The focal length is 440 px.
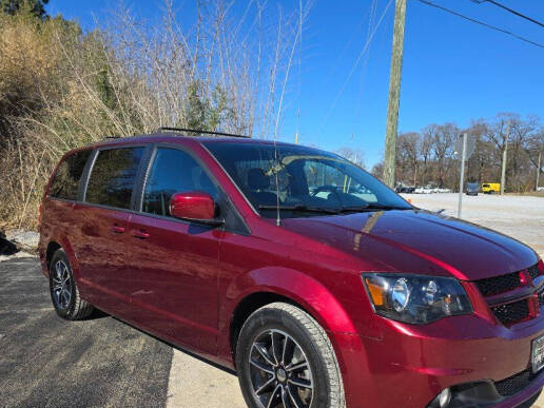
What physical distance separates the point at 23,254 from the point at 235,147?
6.41m

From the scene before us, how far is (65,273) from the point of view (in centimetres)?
432

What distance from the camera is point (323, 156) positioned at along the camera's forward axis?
3795mm

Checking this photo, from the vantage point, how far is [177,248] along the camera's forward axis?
2.87 metres

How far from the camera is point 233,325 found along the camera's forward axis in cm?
258

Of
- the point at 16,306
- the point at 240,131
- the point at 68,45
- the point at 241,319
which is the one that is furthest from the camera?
the point at 68,45

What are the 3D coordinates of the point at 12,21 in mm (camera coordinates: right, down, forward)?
(-7981, -5603, 14216)

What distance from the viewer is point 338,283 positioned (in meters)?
2.08

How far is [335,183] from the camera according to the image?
11.1ft

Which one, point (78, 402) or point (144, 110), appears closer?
point (78, 402)

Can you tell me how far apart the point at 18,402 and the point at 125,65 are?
740cm

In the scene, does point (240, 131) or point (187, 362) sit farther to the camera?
point (240, 131)

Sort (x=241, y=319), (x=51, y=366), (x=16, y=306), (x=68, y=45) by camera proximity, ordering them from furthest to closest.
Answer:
1. (x=68, y=45)
2. (x=16, y=306)
3. (x=51, y=366)
4. (x=241, y=319)

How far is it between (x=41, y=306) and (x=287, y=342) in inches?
150

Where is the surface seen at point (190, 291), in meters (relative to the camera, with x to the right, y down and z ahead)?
(-0.51, 0.55, 2.81)

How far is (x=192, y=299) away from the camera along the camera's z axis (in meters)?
2.80

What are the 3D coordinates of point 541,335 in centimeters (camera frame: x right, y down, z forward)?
(141, 69, 224)

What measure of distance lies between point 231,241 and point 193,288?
1.50 feet

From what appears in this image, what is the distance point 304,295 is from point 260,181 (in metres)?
0.97

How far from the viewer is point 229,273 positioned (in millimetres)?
2540

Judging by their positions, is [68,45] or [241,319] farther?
[68,45]

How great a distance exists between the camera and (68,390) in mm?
2995

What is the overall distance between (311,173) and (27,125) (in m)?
9.80
